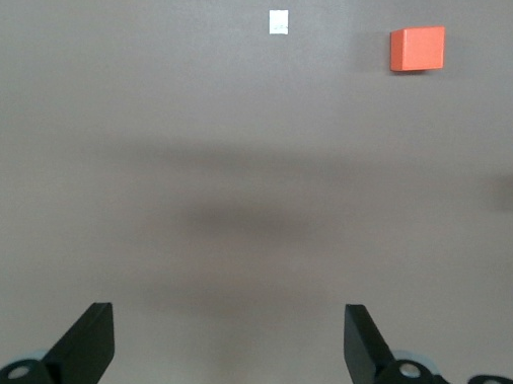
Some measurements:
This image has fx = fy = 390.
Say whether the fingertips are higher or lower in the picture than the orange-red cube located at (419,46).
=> lower
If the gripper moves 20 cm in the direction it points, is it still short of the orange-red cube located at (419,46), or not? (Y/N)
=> Y
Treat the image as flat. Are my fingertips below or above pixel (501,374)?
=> above
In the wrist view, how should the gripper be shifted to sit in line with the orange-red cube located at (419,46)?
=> 20.6 cm right / 17.6 cm up
